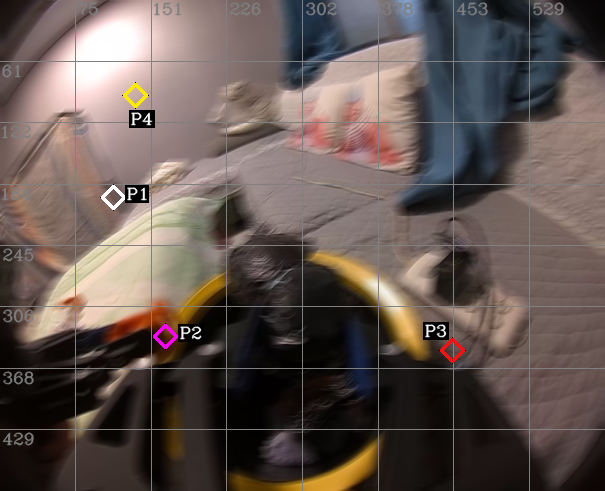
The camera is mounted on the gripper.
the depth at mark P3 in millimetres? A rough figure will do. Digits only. 224
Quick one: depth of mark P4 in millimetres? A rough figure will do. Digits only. 1449
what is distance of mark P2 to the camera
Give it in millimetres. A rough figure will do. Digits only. 141
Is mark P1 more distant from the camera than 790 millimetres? yes
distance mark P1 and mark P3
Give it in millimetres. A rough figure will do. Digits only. 2436
